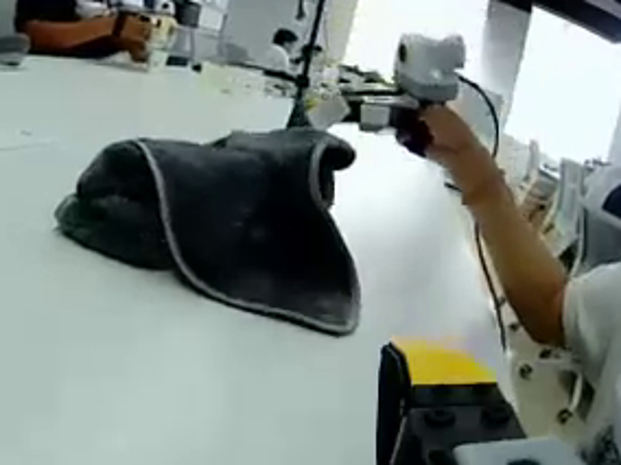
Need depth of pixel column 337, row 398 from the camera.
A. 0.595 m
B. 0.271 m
B.
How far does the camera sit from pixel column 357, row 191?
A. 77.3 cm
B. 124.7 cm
A.
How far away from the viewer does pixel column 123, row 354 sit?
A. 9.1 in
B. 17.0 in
A.
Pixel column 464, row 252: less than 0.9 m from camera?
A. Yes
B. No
A.
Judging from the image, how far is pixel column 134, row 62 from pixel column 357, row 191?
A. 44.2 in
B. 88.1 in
A.
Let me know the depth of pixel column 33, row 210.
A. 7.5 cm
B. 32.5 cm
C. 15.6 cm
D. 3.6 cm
B.
